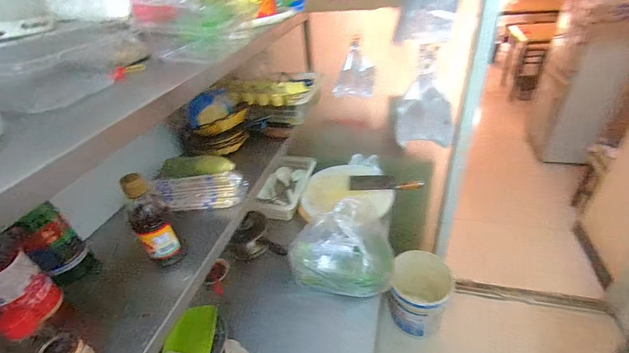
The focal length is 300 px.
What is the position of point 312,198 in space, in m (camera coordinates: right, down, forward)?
(-0.008, 0.086, 1.210)

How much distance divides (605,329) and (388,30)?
1639 mm

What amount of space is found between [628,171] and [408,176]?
1.121 meters

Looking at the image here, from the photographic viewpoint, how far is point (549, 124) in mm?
2316

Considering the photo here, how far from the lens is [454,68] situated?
1042 millimetres

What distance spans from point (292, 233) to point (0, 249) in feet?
2.562

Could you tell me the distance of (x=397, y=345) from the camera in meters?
1.477

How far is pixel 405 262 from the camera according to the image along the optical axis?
1.493 metres

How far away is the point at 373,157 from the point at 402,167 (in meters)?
0.164

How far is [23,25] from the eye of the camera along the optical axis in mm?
395

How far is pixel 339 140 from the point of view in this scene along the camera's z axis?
1.422 meters

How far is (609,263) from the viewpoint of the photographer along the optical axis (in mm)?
1593

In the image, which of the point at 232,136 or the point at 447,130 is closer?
the point at 232,136

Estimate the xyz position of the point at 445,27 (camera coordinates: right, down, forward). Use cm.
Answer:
(42.7, -48.5, 97.0)

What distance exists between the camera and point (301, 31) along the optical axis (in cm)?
104.6

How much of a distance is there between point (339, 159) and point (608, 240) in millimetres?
1529

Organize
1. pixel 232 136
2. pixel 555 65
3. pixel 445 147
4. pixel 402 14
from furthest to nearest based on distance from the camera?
1. pixel 555 65
2. pixel 445 147
3. pixel 402 14
4. pixel 232 136

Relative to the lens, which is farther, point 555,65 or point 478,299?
point 555,65

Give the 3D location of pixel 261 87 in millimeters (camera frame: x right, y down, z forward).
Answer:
(-158, -265, 896)

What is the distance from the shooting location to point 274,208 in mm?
1157

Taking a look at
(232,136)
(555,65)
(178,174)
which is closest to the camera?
(178,174)

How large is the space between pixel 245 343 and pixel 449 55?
1104mm
